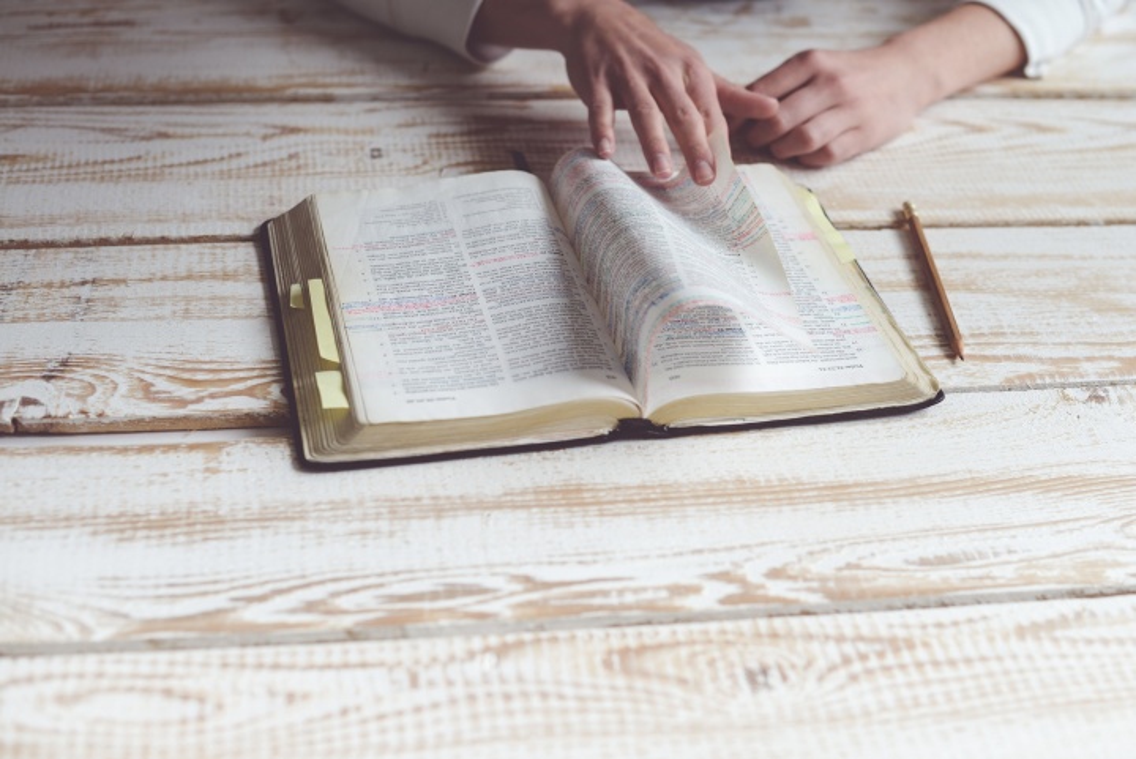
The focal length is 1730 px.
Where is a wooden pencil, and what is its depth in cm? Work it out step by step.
Location: (934, 280)
Opposite edges: (908, 202), (963, 358)
Span in pixels = sqrt((963 - 908)^2 + (358 - 202)^2) = 165 px
True span: about 8.8 cm
Distance = focal length * true span / span in pixels = 1730 * 8.8 / 165 = 92.3 cm
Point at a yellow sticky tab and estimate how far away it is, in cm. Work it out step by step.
Location: (322, 322)
Opposite edges: (313, 280), (333, 363)
Span in pixels = sqrt((333 - 313)^2 + (363 - 280)^2) = 85 px
True span: about 4.3 cm
Distance = focal length * true span / span in pixels = 1730 * 4.3 / 85 = 87.5 cm
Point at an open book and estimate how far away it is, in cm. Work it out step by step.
Location: (575, 311)
Opposite edges: (281, 316), (882, 306)
Span in pixels = sqrt((882 - 281)^2 + (316 - 306)^2) = 601 px
True span: about 30.1 cm
Distance = focal length * true span / span in pixels = 1730 * 30.1 / 601 = 86.6 cm
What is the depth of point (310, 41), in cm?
111.5
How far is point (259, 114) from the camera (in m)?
1.04
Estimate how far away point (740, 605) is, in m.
0.78
